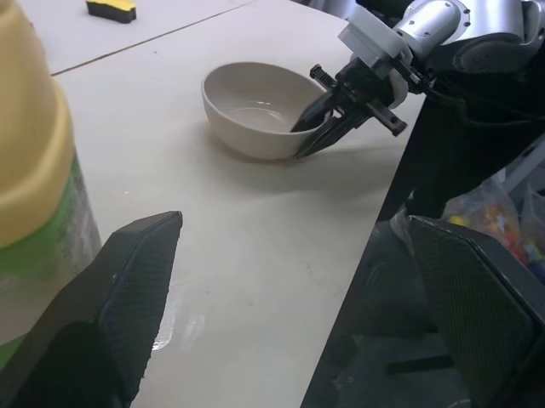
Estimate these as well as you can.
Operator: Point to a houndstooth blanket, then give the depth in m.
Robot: houndstooth blanket not visible
Operator: What distance is point (443, 19) from the camera at in m?
Robot: 0.275 m
